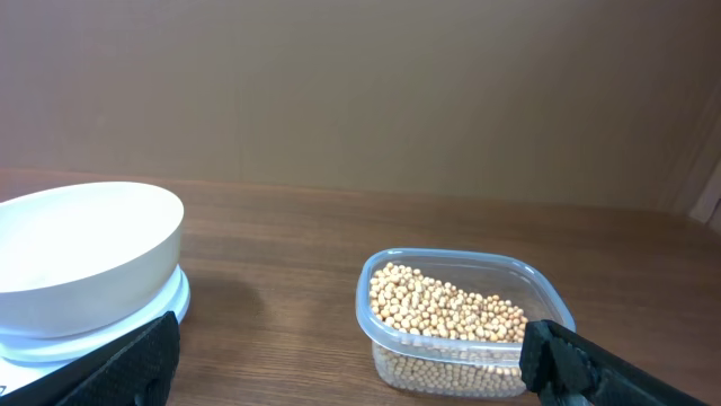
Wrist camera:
Query: Hey, is the white scale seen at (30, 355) within 0.1 m of your fingertips right now?
[a] Yes
[b] No
Result: b
Query: How far do I shift left or right to line up with the white bowl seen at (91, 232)?
[a] 0.266 m left
[b] 0.266 m right
Result: a
Query: how far in front of the tool tip is the white bowl, along the approach
[a] 0.118 m
[b] 0.028 m
[c] 0.057 m
[d] 0.242 m
Result: d
